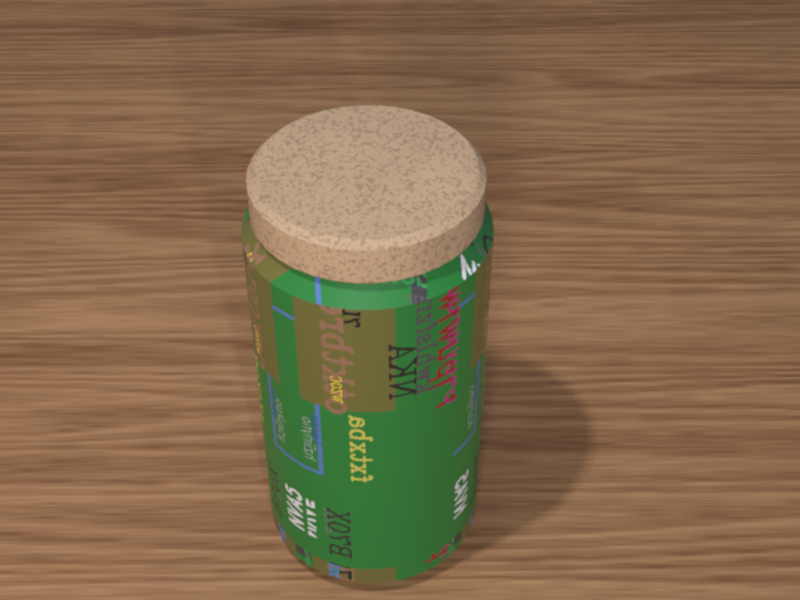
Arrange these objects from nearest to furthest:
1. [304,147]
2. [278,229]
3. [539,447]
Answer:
[278,229]
[304,147]
[539,447]

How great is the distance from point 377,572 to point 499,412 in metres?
0.094

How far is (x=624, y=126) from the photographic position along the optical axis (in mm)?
613

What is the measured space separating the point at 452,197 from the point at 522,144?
0.928 feet

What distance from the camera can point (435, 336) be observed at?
338mm

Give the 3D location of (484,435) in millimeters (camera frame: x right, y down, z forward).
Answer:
(32, 51, 461)

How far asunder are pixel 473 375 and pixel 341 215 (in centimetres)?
7.3

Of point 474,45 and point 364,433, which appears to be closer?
point 364,433

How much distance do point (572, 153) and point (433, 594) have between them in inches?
10.32

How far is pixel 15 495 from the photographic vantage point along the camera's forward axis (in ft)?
1.444

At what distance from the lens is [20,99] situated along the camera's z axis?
2.071ft

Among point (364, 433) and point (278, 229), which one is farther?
point (364, 433)

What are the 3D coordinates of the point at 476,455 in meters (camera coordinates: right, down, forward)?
(0.025, 0.051, 0.401)

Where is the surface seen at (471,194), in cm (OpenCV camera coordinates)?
(1.9, -2.8, 32.8)

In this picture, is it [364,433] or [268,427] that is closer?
[364,433]

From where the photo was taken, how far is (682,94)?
63.5cm

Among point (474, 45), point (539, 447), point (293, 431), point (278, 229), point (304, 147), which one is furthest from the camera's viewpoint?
point (474, 45)

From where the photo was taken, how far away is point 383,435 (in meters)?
0.357

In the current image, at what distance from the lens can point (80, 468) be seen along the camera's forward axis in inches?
17.69

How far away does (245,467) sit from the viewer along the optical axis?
45.0 centimetres

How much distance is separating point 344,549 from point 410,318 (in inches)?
4.03

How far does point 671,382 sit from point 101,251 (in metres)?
0.251

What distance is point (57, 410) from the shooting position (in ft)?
1.544
